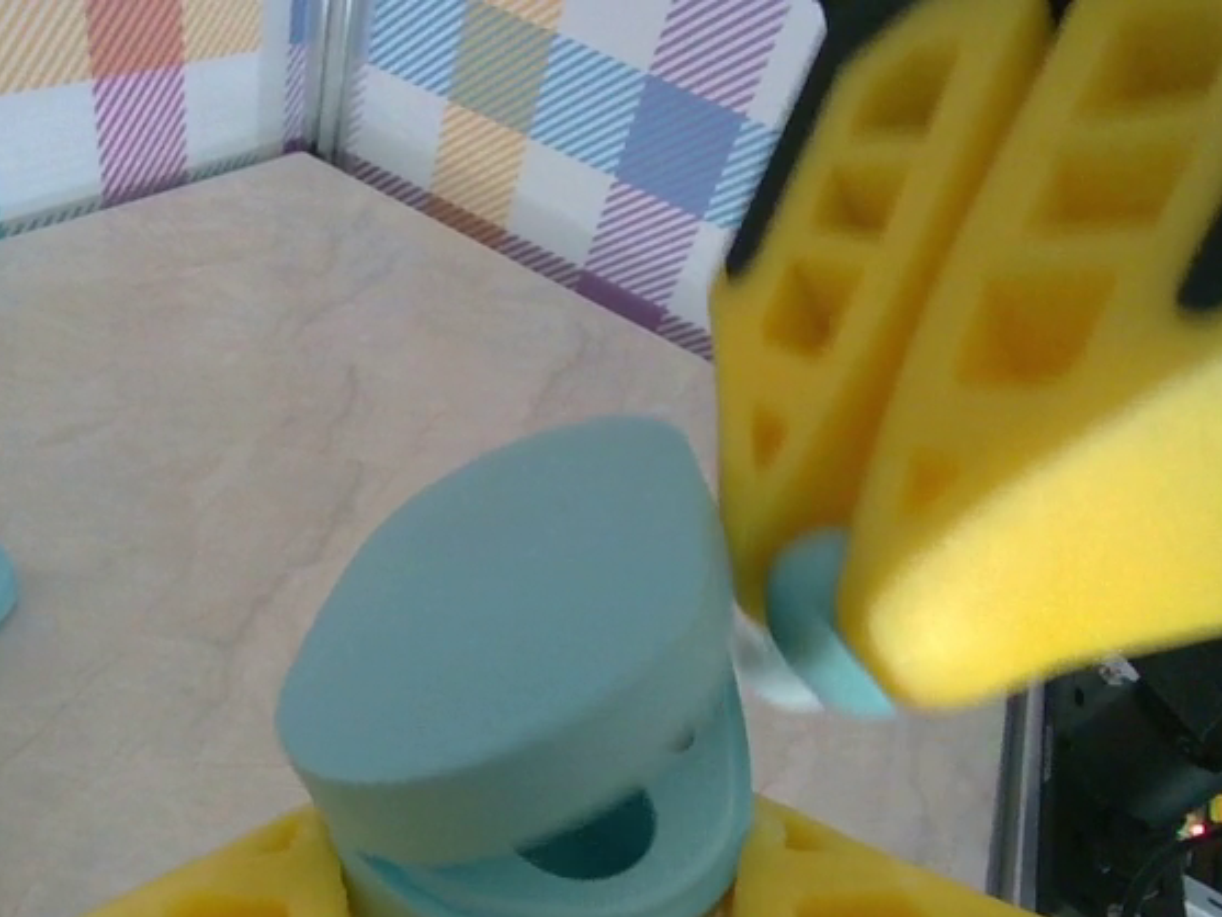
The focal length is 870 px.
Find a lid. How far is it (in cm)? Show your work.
Location: (507, 663)
Endpoints: (292, 758), (723, 542)
Size in pixels = √((723 - 292)² + (758 - 542)²) = 482 px
Real size ≈ 4.0 cm
Depth = focal length · real size / size in pixels = 870 · 4.0 / 482 = 7.2 cm
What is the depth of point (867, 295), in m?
0.081
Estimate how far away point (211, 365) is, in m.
0.538
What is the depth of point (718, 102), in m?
0.685
